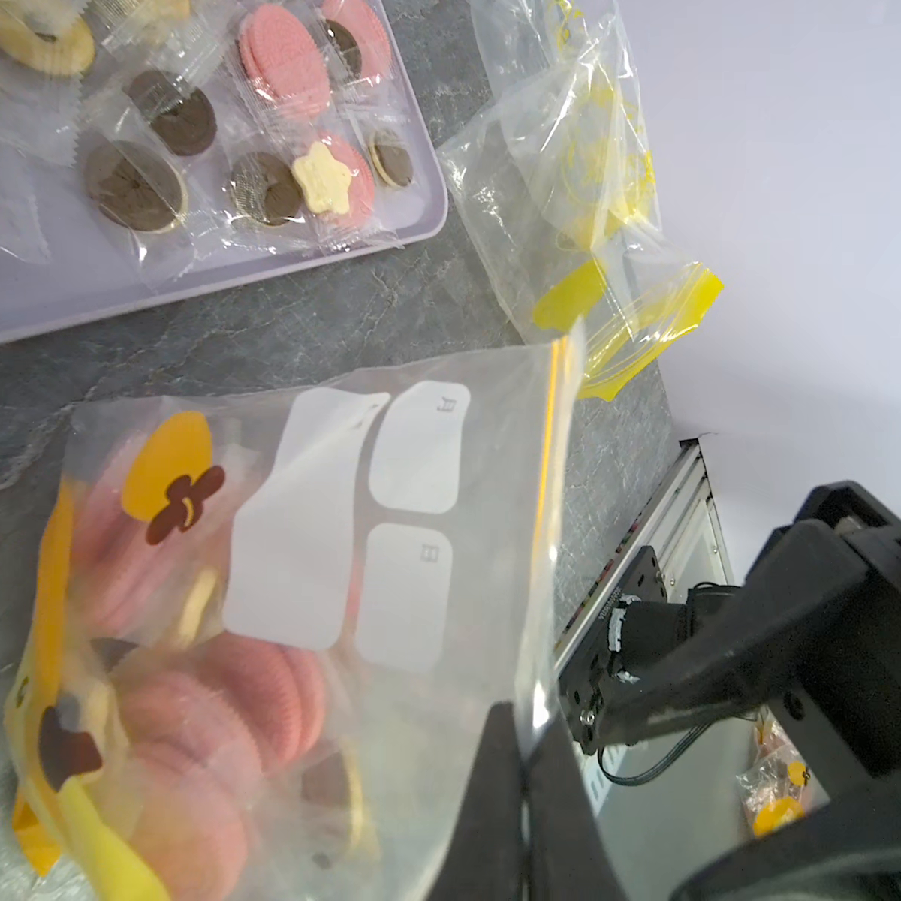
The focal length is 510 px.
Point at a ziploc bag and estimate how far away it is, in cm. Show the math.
Location: (548, 161)
Endpoints: (466, 228), (650, 158)
Size in pixels = sqrt((650 - 466)**2 + (228 - 158)**2) = 197 px
True size ~ 13.2 cm
Depth = focal length * true size / size in pixels = 510 * 13.2 / 197 = 34.2 cm
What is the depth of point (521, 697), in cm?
8.9
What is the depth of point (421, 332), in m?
0.323
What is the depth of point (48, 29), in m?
0.176
